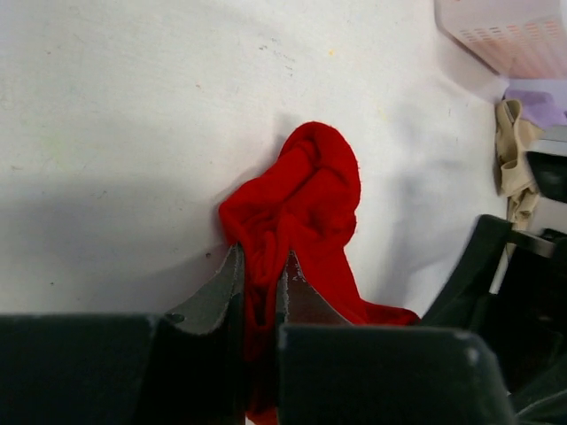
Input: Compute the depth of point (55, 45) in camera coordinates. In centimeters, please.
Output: The distance from the camera to point (55, 45) is 11.4 centimetres.
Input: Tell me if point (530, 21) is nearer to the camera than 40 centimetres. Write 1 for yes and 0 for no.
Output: 1
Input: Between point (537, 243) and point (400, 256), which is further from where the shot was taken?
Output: Between point (400, 256) and point (537, 243), the greater distance from the camera belongs to point (400, 256).
